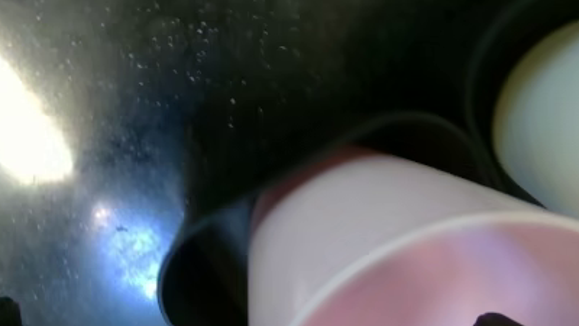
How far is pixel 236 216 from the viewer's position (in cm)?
15.9

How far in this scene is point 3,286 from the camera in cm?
14.5

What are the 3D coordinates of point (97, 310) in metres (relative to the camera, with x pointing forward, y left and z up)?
(0.155, 0.068, -0.052)

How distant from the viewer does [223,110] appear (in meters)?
0.15

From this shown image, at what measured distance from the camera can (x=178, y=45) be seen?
0.463ft

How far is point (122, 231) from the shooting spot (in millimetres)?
150

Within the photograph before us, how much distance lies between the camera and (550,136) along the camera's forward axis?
5.44 inches

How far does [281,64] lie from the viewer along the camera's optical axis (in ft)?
0.49

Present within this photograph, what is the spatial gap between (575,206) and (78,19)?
145 mm

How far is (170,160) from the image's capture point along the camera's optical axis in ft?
0.49

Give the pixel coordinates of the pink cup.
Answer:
(448,322)

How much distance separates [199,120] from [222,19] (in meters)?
0.03

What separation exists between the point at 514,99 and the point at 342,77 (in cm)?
5.2

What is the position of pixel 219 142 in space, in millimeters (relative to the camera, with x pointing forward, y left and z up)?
(151, 23, 7)
